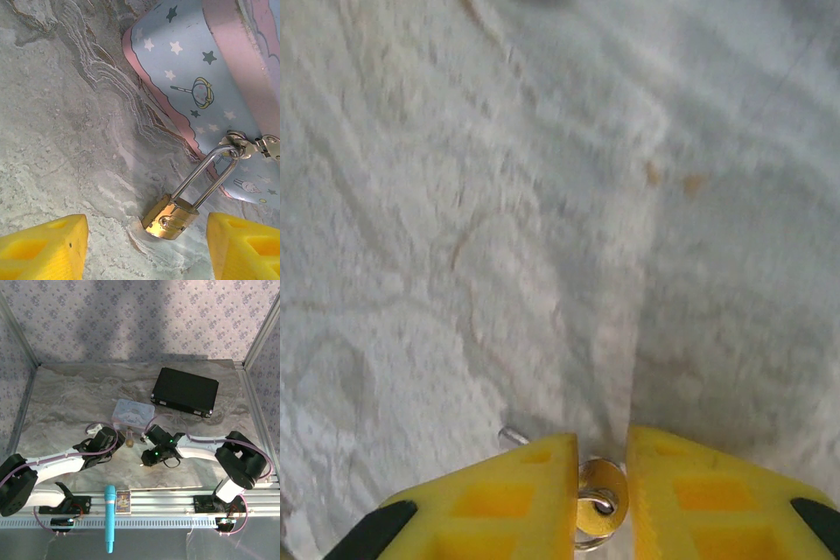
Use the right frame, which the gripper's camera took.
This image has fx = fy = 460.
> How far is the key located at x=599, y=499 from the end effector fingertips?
0.9 centimeters
